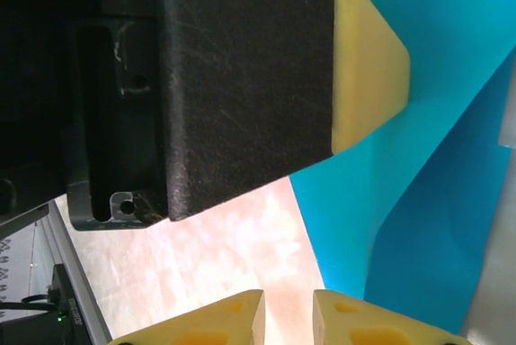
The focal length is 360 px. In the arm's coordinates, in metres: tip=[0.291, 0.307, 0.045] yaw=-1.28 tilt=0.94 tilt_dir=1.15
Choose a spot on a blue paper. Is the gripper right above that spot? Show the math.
Blue paper: at (460, 8)
Going straight down, the gripper lands at: (368, 285)
Error right in the image: about 0.036 m
Error up in the image: about 0.081 m
Image right, in the arm's axes = (cos(yaw), sin(yaw)) = (cos(-1.28), sin(-1.28)) = (0.287, -0.958)
Image up, in the arm's axes = (-sin(yaw), cos(yaw)) = (0.958, 0.287)
Move = error right * image right + error up * image up = 0.036 * (0.287, -0.958) + 0.081 * (0.958, 0.287) = (0.088, -0.011) m
Target = tip + move = (0.291, 0.307) + (0.088, -0.011) = (0.379, 0.296) m
Distance to move = sqrt(0.088^2 + (-0.011)^2) = 0.089 m
Lined up (within 0.02 m)? 0.089 >= 0.02, so no
